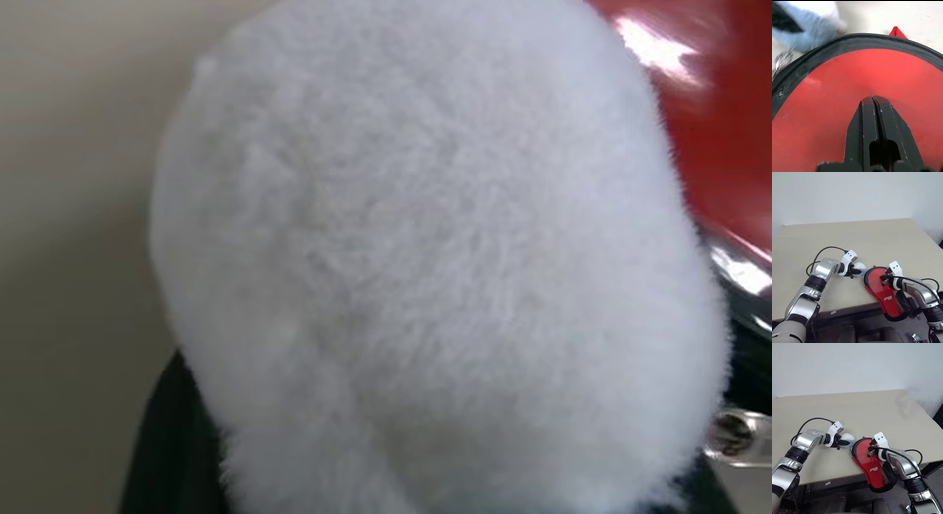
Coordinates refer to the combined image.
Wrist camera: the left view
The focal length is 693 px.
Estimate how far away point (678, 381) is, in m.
0.06
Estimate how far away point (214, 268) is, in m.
0.07
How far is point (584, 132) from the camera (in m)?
0.06
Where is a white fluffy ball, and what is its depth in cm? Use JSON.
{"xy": [441, 280], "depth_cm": 5.9}
